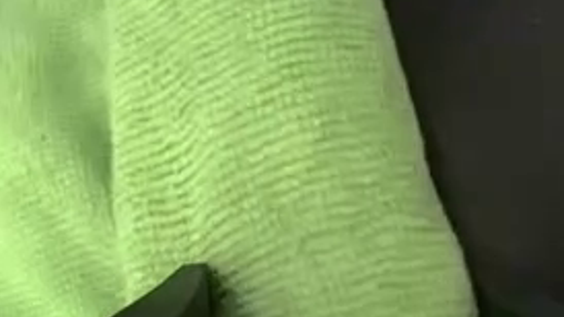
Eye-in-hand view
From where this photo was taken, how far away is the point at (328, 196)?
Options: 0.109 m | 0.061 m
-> 0.109 m
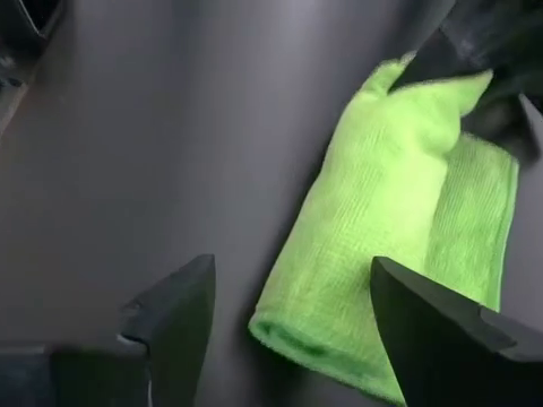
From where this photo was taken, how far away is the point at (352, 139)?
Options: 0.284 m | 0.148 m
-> 0.148 m
